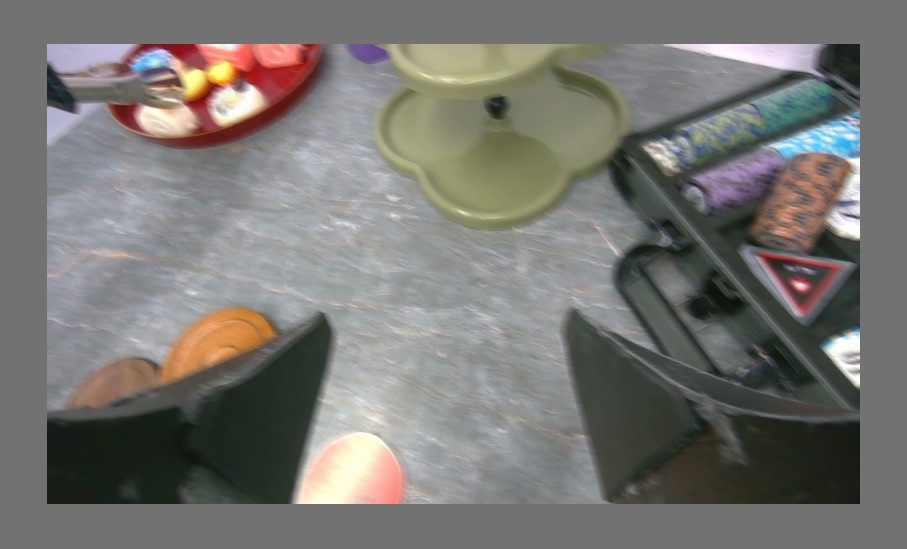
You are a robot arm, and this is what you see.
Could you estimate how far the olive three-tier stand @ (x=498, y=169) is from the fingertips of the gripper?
32.2 centimetres
